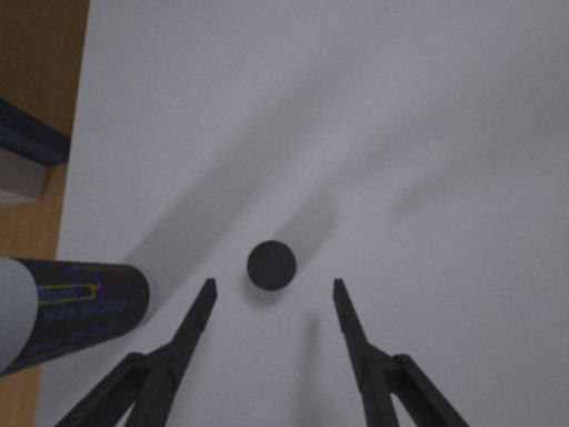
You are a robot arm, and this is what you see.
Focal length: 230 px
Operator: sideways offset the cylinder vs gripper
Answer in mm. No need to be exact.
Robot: left: 4 millimetres
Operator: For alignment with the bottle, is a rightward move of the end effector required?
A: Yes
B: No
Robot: B
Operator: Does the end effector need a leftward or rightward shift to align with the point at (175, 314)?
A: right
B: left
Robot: B
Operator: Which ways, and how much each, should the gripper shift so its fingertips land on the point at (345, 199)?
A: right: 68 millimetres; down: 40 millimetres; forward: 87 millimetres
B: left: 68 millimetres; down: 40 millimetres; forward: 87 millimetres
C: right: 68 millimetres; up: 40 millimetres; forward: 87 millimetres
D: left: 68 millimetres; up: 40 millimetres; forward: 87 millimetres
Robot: C
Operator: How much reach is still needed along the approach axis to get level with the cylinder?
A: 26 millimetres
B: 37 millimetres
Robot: A
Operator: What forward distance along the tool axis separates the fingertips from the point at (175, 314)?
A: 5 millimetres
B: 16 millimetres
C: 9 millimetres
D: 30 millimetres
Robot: D
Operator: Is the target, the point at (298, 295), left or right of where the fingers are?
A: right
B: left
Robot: A
